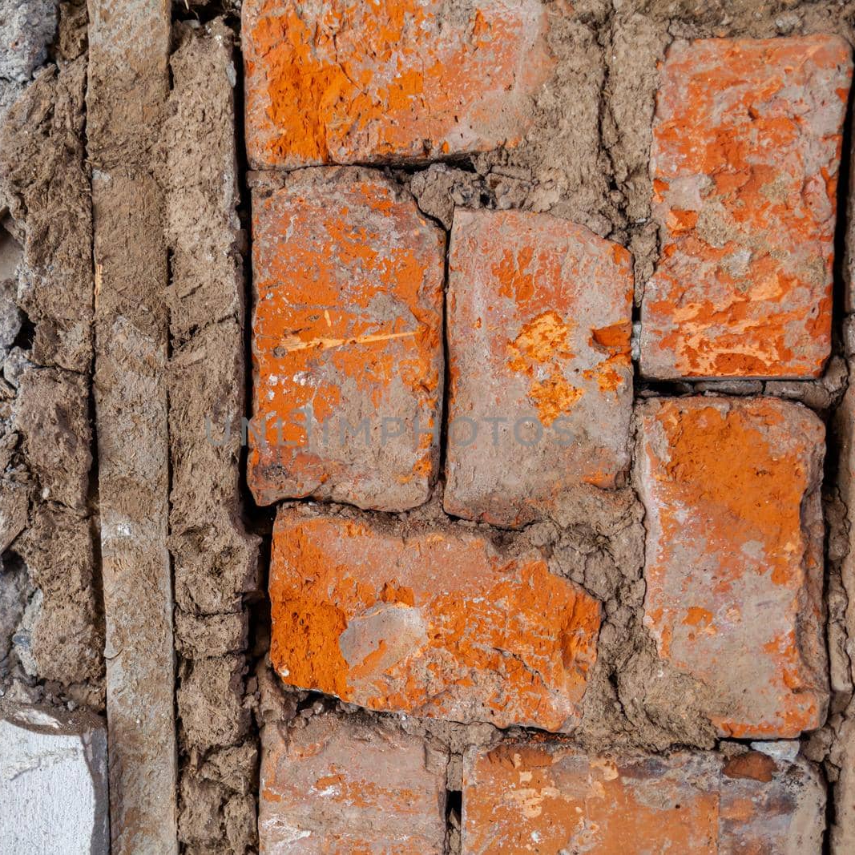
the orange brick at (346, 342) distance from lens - 33cm
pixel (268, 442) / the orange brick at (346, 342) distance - 5cm
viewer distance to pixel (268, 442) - 33cm
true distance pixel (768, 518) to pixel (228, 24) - 26cm
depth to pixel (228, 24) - 34cm
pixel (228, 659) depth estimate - 34cm
